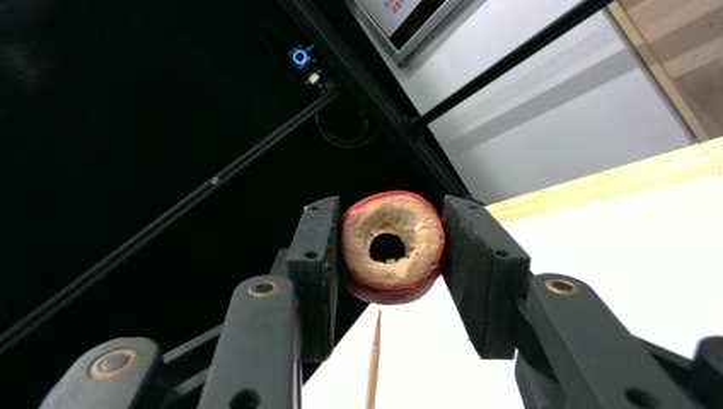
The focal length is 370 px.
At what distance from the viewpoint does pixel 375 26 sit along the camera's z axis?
164.6 centimetres

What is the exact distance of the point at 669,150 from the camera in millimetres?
1291

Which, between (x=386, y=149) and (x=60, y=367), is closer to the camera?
(x=60, y=367)

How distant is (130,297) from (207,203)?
34.9cm

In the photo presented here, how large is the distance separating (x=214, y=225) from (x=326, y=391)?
0.89 meters

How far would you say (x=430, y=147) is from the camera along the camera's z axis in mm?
1504

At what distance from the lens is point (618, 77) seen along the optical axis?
1262 millimetres

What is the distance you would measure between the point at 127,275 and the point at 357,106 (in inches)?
40.05

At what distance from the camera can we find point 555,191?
1.620ft

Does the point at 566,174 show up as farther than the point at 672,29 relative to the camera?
Yes

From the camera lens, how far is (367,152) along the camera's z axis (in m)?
1.55

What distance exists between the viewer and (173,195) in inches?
46.15

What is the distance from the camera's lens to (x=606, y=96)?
1314mm

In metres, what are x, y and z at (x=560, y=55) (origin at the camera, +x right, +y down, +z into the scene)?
(0.720, -0.537, 1.328)

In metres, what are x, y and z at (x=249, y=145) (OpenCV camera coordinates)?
(-0.395, -0.208, 1.321)

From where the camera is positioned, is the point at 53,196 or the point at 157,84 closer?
the point at 53,196

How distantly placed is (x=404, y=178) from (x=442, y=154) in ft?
0.62
